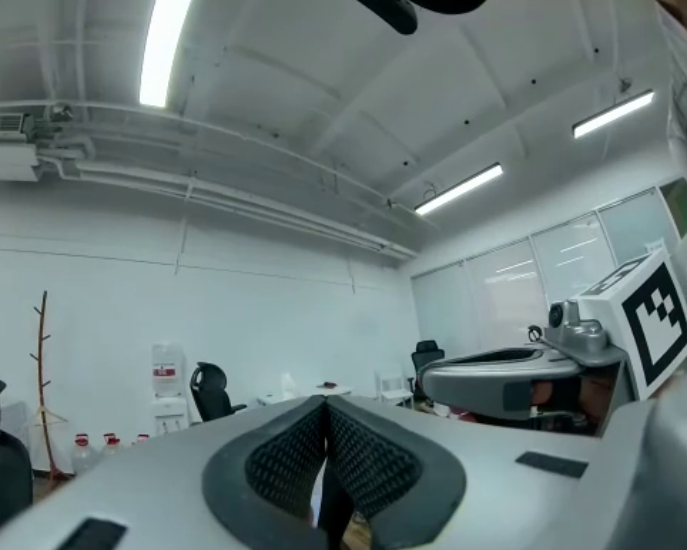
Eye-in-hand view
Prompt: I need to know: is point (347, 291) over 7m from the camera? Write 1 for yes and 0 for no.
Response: 0

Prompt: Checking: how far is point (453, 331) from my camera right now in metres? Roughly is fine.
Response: 3.3m

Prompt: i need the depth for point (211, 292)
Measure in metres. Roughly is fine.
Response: 1.9m

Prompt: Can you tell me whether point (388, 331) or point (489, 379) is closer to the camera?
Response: Point (489, 379)

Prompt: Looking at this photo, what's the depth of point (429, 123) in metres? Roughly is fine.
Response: 2.4m

